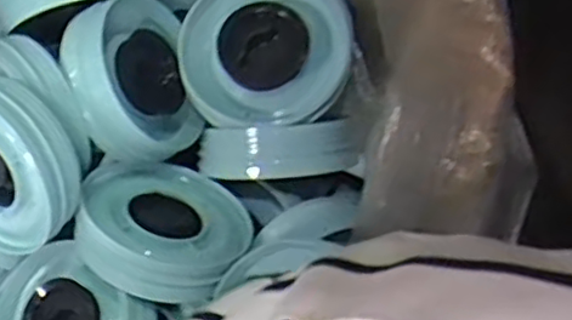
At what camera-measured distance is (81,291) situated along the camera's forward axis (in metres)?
0.548

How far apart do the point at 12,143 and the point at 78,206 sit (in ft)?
0.224

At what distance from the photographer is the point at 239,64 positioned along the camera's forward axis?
604 mm

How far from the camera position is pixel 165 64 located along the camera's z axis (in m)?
0.612

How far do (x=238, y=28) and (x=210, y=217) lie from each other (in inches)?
5.95

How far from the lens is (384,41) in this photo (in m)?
0.642

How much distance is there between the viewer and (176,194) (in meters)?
0.595

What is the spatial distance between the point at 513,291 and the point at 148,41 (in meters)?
0.470

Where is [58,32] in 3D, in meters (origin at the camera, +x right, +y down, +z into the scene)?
(-0.186, -0.106, 0.588)

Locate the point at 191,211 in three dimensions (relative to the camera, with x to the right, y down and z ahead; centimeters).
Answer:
(-7.7, 4.1, 58.7)

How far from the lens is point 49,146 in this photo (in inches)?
19.72

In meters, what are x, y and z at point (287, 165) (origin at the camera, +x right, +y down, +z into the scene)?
(-0.001, 0.005, 0.587)

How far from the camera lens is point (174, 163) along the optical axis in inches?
24.62

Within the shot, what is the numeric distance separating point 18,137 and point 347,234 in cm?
25.5

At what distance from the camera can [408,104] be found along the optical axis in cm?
50.6

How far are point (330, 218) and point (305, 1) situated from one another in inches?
7.16

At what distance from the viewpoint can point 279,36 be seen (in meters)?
0.623

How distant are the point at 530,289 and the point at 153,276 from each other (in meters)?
0.371
